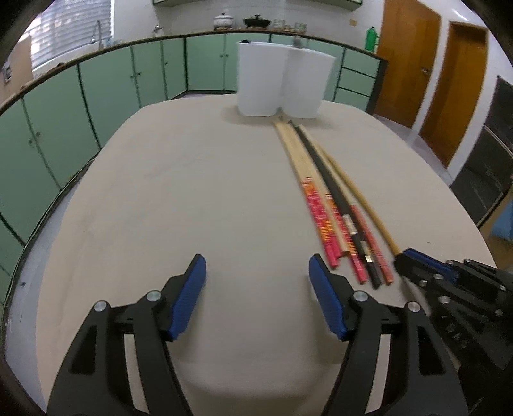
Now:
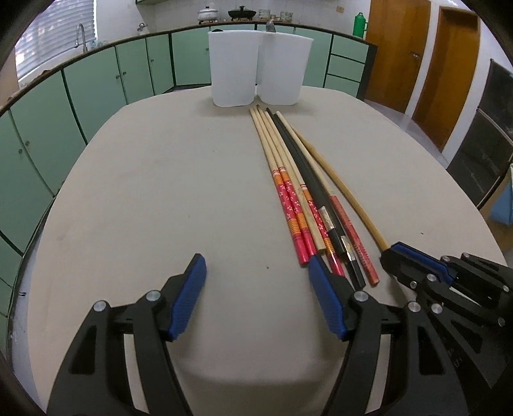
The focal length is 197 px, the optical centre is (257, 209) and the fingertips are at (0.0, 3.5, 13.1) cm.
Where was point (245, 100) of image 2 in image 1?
[269, 111]
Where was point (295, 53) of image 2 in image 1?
[318, 70]
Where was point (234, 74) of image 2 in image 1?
[261, 85]
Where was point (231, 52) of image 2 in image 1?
[260, 64]
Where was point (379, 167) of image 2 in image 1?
[391, 182]
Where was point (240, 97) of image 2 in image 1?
[264, 108]
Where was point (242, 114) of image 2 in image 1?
[266, 124]
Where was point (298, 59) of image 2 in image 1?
[321, 75]
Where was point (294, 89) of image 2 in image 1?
[315, 104]
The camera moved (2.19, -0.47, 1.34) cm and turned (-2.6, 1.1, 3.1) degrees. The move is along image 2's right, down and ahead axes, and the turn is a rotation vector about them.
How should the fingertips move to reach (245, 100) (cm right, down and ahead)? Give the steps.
Match in image 1: (269, 111)
Lens distortion: too large to triangulate
Estimated depth ≈ 25.7 cm
Right of the camera ≈ -1.7 cm
Down from the camera ≈ -16.1 cm
From the fingertips = (right, down, depth) - fingertips = (-1.7, -16.1, 25.7) - (0.0, 3.5, 13.1) = (-1.7, -19.6, 12.6) cm
Between the fingers? no
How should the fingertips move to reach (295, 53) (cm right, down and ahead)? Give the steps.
Match in image 1: (318, 70)
Lens distortion: too large to triangulate
Estimated depth ≈ 20.2 cm
Right of the camera ≈ 5.1 cm
Down from the camera ≈ -21.2 cm
From the fingertips = (right, down, depth) - fingertips = (5.1, -21.2, 20.2) - (0.0, 3.5, 13.1) = (5.1, -24.7, 7.1) cm
Between the fingers? no
